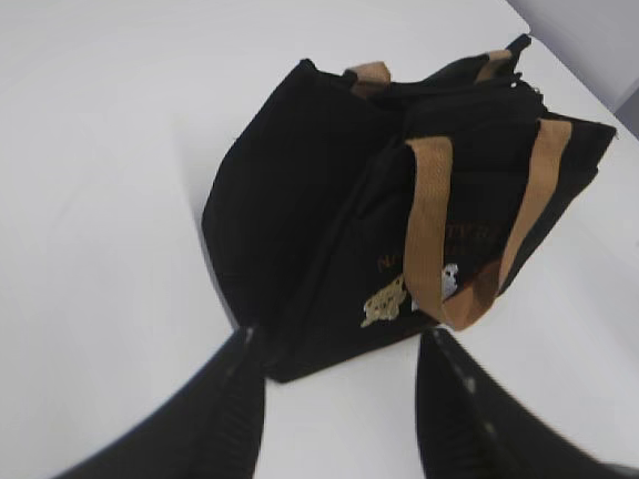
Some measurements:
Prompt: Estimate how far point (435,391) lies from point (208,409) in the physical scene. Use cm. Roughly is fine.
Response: 4 cm

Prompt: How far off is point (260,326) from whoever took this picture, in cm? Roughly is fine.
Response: 32 cm

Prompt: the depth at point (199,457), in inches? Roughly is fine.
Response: 3 in

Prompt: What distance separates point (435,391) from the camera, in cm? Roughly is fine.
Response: 10 cm

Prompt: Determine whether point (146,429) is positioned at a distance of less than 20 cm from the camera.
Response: yes

